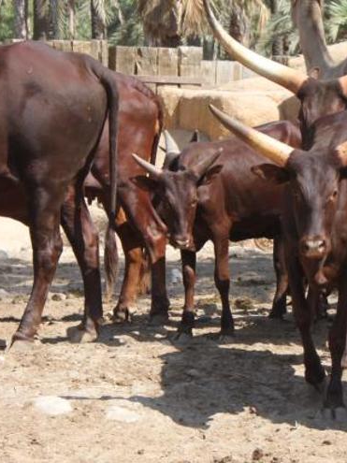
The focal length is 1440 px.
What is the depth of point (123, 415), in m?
8.797
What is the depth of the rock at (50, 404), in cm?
892.2
